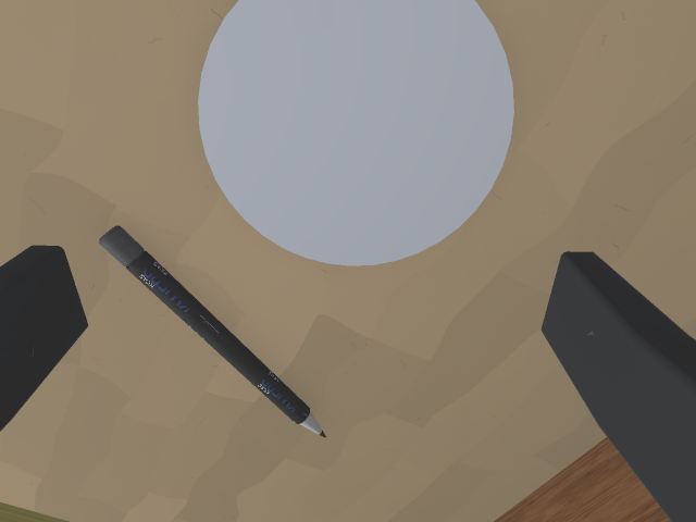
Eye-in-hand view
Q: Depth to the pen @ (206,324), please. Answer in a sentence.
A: From the viewpoint of this photo, the pen @ (206,324) is 187 mm away.
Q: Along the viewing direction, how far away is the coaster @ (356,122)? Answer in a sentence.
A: The distance between the lens and the coaster @ (356,122) is 147 mm.
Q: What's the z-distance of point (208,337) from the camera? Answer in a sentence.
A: Seen from the camera, point (208,337) lies at a depth of 189 mm.
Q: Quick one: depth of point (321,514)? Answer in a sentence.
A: Measured from the camera, point (321,514) is 274 mm away.
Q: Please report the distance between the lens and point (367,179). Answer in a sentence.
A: The camera is separated from point (367,179) by 157 mm.
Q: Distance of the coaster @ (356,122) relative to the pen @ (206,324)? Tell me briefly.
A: Straight-line distance, the pen @ (206,324) to the coaster @ (356,122): 101 mm.
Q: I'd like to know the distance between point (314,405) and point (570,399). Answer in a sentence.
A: The distance from point (314,405) to point (570,399) is 121 mm.
